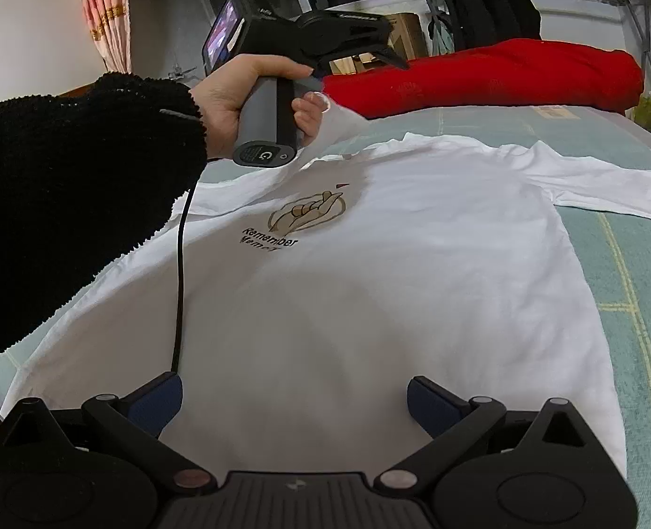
depth to the point at (118, 391) (centimetres): 19.4
the point at (139, 30) to the point at (73, 325) depth separation (centimetres): 136.0
Distance (the point at (100, 290), the point at (220, 334)) (centimetres): 22.0
the point at (508, 276) depth (from camera) (centimetres): 19.5
the point at (460, 41) minus the point at (220, 334) depth (centimetres): 103.9
